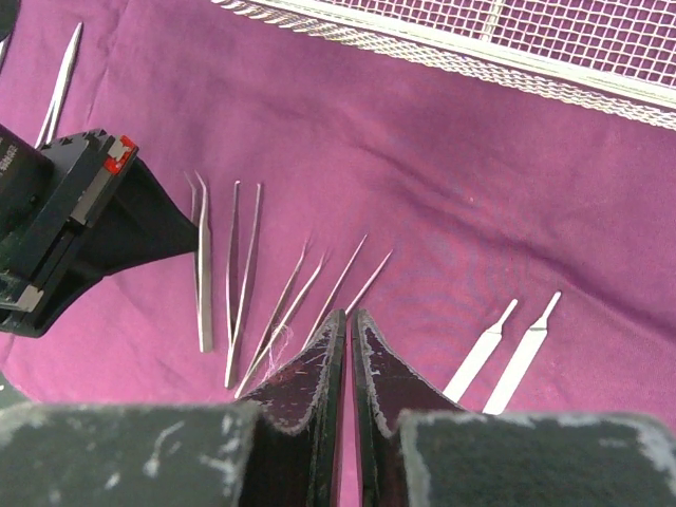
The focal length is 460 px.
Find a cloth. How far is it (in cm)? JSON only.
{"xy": [530, 195], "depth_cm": 23.2}
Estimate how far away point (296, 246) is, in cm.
28.0
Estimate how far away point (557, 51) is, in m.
0.221
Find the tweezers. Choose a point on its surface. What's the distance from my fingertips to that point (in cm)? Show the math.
Where the fingertips would meet: pixel (349, 319), depth ≈ 14.9 cm
Tweezers: pixel (198, 200), depth ≈ 30.3 cm
Forward = object depth - fingertip depth = 30.3 - 14.9 = 15.4 cm
Right of the fingertips ≈ -10.5 cm
Down from the fingertips ≈ -5.8 cm
Straight-line distance = √(forward² + right² + down²) = √(15.4² + (-10.5)² + (-5.8)²) = 19.5 cm
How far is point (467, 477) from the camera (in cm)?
3.1
